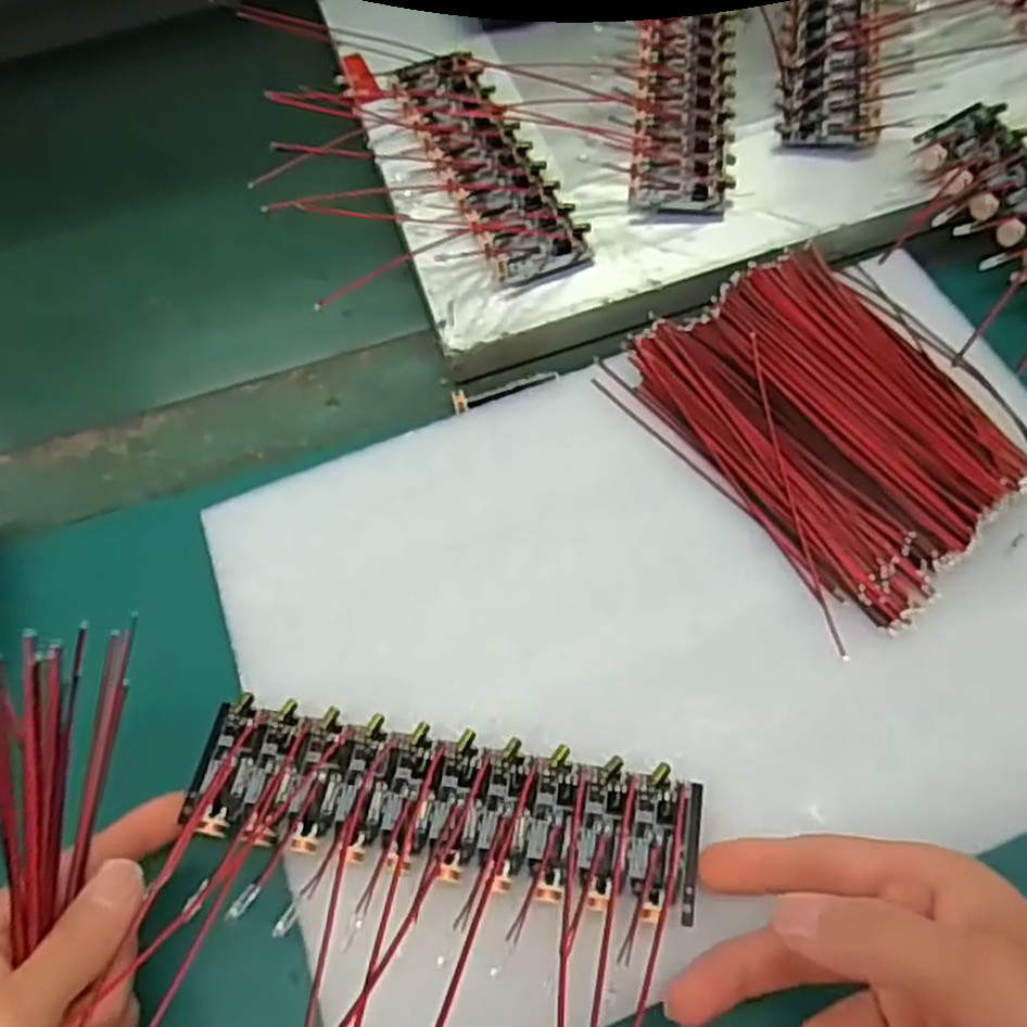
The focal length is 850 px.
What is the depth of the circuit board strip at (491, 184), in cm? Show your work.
Edges: (427, 59), (557, 276)
Physical size ≈ 12.1 cm
Size in the image = sqrt((557 - 427)^2 + (276 - 59)^2) = 253 px
Depth = focal length * physical size / size in the image = 850 * 12.1 / 253 = 40.7 cm
